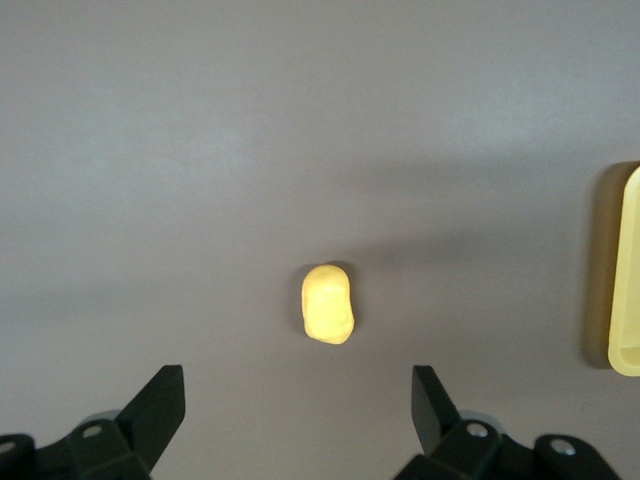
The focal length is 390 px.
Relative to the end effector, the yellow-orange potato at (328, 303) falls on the right.
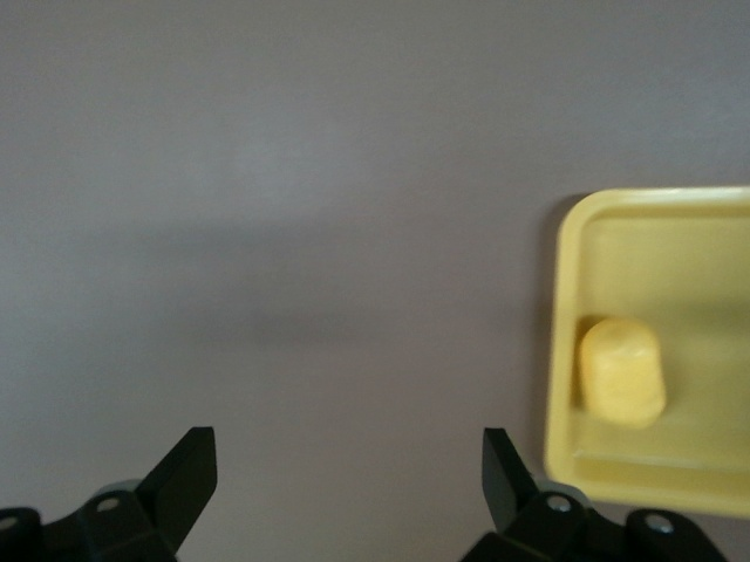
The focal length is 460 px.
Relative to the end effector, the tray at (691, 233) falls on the right.
